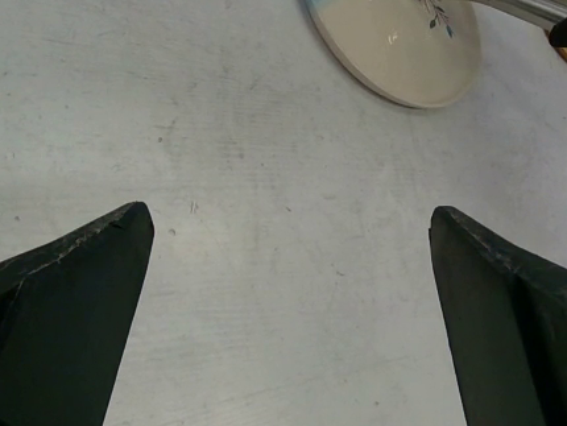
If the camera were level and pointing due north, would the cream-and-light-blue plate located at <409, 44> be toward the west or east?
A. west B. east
B.

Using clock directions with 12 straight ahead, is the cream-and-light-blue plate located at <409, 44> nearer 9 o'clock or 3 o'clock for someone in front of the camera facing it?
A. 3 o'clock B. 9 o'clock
B.

